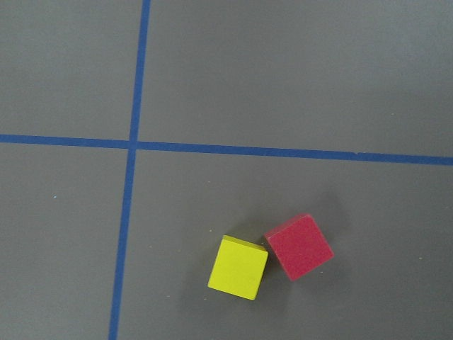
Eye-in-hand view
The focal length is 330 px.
### Does the width of the red block at <298, 242> exceed 7 centimetres?
no

### In this picture, how far from the camera is the red block at <298, 242>, in cm? Leave out the unit.
32.0

